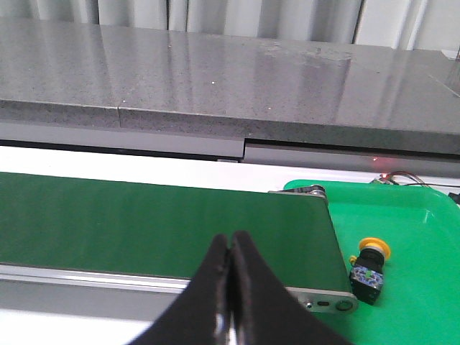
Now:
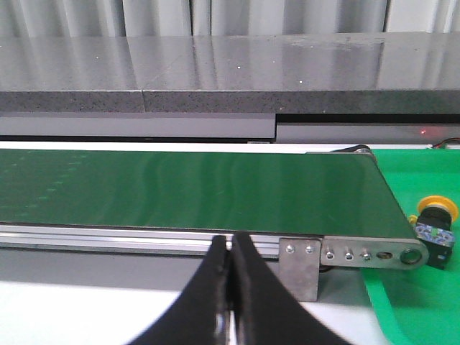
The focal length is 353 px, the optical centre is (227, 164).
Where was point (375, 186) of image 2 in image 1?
[323, 234]
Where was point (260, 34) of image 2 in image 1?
[236, 34]
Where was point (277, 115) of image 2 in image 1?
[246, 139]
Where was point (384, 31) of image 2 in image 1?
[353, 42]
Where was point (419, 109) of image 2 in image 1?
[371, 144]
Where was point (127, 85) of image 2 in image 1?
[103, 100]
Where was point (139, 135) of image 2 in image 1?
[112, 147]
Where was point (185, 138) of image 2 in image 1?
[157, 152]
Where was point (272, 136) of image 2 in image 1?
[241, 155]
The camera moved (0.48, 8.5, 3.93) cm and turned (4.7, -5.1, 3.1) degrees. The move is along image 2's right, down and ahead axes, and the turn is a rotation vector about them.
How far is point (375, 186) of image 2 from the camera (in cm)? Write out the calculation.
In image 1: (323, 234)
Lens distortion: small
Corrected for the turn = (323, 234) rotated by (-4.7, 5.1, -3.1) degrees = (365, 261)
Parallax in y = 261 - 186 = 75 px
Pixels from centre = 261 - 164 = 97 px
Depth = (focal length × move down - pixels from centre × move ahead) / parallax = (353 × 8.5 - 97 × 3.93) / 75 = (3000.5 - 381.21) / 75 = 2619.29 / 75 = 34.9 cm
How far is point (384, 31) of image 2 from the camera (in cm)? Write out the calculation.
In image 1: (353, 42)
Lens distortion: small
Corrected for the turn = (353, 42) rotated by (-4.7, 5.1, -3.1) degrees = (380, 62)
Parallax in y = 62 - 31 = 31 px
Pixels from centre = 62 - 164 = -102 px
Depth = (focal length × move down - pixels from centre × move ahead) / parallax = (353 × 8.5 - (-102) × 3.93) / 31 = (3000.5 - (-400.86)) / 31 = 3401.36 / 31 = 109.7 cm
